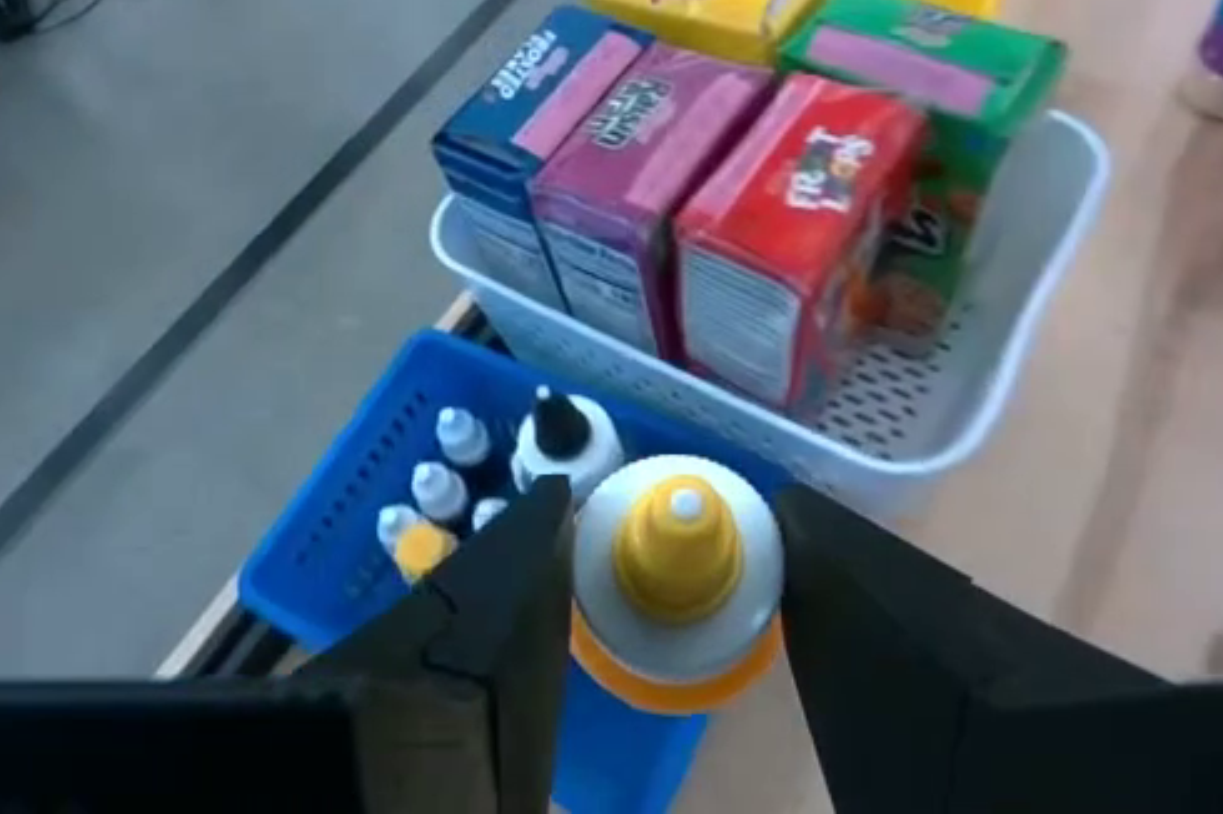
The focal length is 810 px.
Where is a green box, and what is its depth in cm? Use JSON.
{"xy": [967, 66], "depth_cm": 22.4}
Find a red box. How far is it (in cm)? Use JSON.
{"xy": [787, 215], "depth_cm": 21.1}
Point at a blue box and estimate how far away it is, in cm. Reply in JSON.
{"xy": [495, 143], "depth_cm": 24.2}
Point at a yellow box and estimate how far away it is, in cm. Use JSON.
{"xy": [722, 1], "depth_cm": 25.6}
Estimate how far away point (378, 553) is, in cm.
30.1
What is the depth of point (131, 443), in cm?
141.9
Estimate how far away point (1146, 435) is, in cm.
29.2
